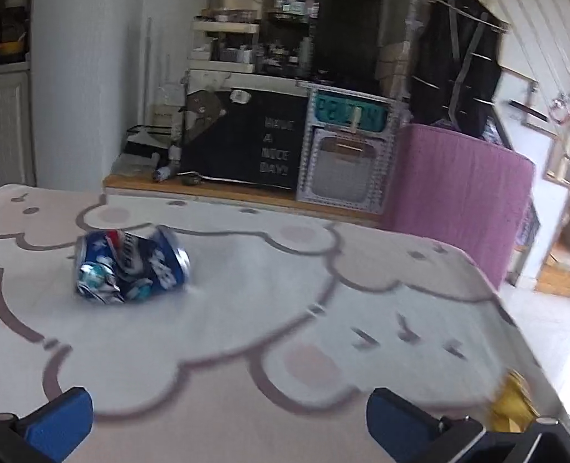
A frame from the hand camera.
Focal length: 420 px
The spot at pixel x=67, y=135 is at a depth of 1.9 m.
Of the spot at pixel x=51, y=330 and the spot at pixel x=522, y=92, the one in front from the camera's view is the spot at pixel x=51, y=330.
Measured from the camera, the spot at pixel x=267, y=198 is 2.1 m away.
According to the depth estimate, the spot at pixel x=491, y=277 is 2.0 m from the camera.
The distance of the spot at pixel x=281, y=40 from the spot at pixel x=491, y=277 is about 1.6 m.
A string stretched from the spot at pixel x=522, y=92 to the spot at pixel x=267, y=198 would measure 1.5 m.
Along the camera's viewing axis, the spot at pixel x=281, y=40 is 2.0 m out.
